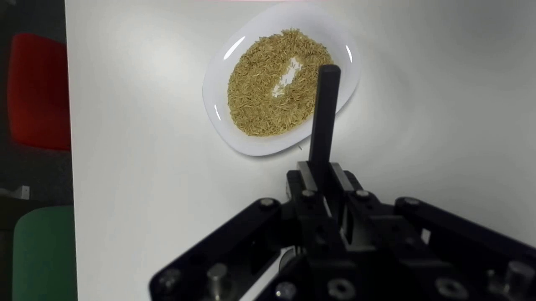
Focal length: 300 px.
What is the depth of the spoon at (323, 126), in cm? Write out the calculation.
Actual size ≈ 1.1 cm
Opposite edges: (312, 125), (333, 128)
Size in the image = √((333 - 312)² + (128 - 125)²) = 21 px
Depth = focal length × actual size / size in the image = 300 × 1.1 / 21 = 15.7 cm
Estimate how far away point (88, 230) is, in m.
0.521
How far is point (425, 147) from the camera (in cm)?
32.7
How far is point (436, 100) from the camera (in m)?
0.334
